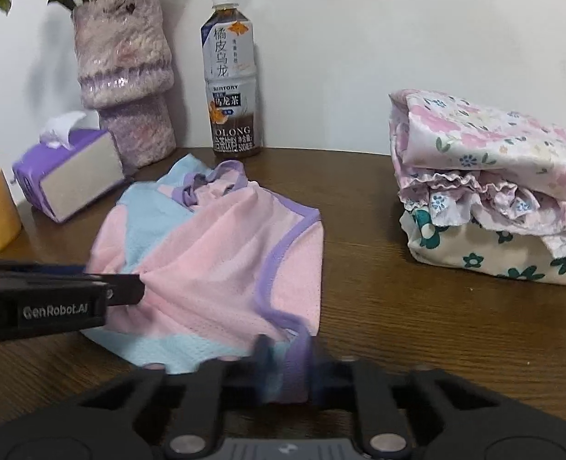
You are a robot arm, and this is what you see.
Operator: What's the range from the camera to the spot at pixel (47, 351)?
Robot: 0.172 m, roughly.
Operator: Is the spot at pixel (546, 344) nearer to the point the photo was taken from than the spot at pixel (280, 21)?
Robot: yes
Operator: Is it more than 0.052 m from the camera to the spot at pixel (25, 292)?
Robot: yes
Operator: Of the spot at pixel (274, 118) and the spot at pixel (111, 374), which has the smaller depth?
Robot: It's the spot at pixel (111, 374).
